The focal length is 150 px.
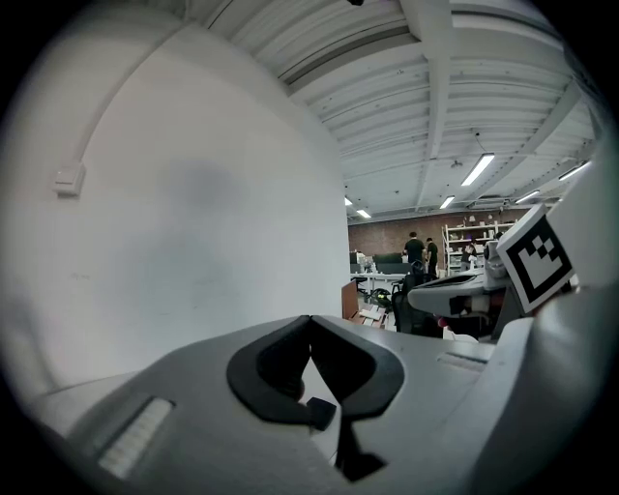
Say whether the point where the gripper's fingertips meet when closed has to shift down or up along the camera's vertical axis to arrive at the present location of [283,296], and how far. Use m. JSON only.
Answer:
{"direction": "down", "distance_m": 0.224}

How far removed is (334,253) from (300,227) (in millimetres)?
526

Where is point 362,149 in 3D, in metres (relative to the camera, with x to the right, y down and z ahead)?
(0.839, -1.521, 1.937)

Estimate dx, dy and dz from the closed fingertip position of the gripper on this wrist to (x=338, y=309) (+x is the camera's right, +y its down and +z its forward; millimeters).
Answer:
(280, 562, 1216)

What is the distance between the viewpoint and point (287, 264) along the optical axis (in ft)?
2.71

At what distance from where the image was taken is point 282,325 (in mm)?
91

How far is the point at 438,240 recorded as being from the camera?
4.05 meters

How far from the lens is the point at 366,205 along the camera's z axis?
179.44 inches

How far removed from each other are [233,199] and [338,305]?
1273mm

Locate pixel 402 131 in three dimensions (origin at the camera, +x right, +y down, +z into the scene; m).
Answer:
(1.266, -1.556, 1.431)

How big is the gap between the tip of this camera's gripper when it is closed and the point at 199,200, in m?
0.58

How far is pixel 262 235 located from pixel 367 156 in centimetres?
237.4

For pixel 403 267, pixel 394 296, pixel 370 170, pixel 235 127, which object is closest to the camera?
pixel 235 127

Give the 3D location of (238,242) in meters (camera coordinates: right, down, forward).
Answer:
(-0.299, -0.019, 0.585)

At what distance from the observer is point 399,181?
114.05 inches

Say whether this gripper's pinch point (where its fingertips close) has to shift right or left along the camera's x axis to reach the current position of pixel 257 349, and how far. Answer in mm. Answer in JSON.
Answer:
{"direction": "left", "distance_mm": 33}

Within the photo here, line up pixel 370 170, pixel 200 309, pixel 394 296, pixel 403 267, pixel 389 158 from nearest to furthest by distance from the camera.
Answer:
1. pixel 200 309
2. pixel 394 296
3. pixel 389 158
4. pixel 370 170
5. pixel 403 267

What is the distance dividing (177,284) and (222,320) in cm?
22.3

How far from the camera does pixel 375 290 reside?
311.0cm

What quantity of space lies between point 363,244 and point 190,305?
519.0 cm

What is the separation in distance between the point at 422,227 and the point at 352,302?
462.5 cm

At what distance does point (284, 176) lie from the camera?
0.85 m

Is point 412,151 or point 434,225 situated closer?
point 412,151

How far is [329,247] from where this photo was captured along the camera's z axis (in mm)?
1260

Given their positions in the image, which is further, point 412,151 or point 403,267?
point 403,267

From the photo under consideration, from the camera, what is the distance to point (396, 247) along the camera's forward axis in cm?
453.2

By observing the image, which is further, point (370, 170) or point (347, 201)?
point (347, 201)
